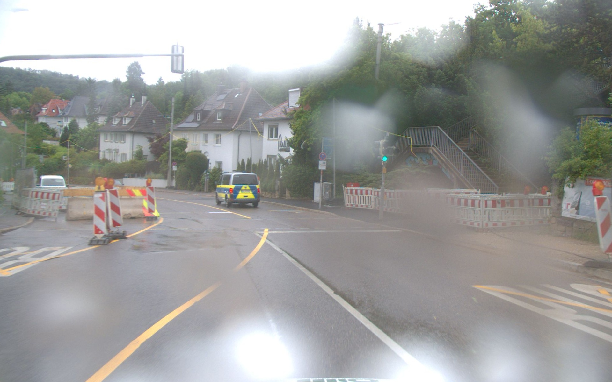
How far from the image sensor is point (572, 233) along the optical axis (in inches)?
592

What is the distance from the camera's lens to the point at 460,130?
2894 cm

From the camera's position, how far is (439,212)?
21.0 metres

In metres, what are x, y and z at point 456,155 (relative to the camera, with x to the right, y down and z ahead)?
(6.89, -1.44, 24.30)

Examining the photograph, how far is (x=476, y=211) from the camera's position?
62.2 ft

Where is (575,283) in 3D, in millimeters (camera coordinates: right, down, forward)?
(4442, 1530, 8638)

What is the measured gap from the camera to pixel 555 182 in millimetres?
15591

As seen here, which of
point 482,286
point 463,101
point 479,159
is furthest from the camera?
point 463,101

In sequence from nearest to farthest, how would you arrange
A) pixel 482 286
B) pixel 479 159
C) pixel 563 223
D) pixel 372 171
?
pixel 482 286 < pixel 563 223 < pixel 479 159 < pixel 372 171

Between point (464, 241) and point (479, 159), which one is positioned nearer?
point (464, 241)

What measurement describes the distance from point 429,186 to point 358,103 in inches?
278

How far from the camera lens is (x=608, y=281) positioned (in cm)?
884

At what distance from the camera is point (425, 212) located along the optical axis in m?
21.1

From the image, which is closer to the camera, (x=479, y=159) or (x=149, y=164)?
(x=479, y=159)

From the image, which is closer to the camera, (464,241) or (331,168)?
(464,241)

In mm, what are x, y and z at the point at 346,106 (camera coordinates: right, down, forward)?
(1966, -4324, 28722)

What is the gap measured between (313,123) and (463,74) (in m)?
9.20

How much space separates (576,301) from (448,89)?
23433mm

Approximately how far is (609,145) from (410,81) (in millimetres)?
15984

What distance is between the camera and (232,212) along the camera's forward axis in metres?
25.7

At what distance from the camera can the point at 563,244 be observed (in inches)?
514

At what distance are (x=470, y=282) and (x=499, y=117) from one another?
1786cm

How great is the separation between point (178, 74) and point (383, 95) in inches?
787
